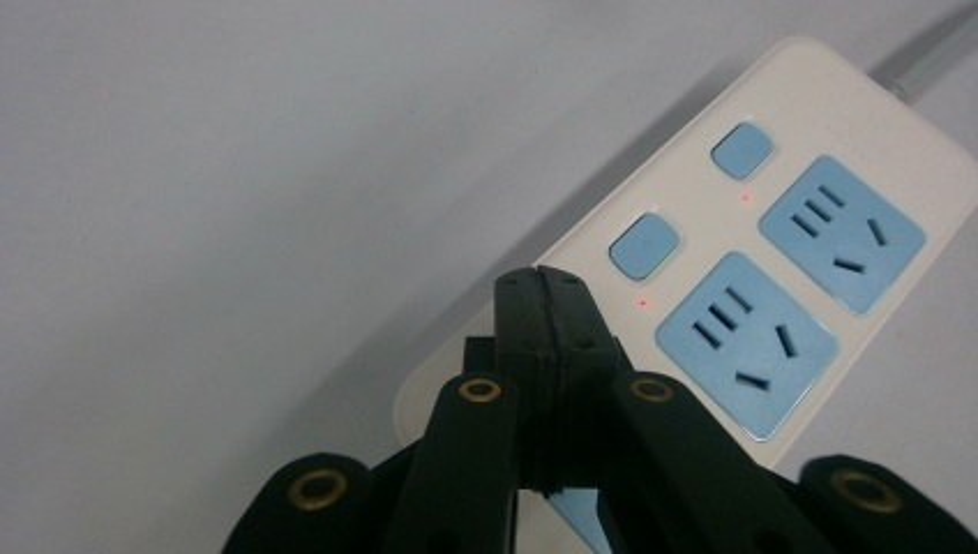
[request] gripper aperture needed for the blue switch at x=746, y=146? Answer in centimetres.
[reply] about 1.2 centimetres
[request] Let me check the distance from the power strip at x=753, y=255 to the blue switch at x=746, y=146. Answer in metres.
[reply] about 0.032 metres
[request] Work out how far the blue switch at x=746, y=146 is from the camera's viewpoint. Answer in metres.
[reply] about 0.136 metres
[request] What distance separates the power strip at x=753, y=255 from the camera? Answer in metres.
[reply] about 0.126 metres
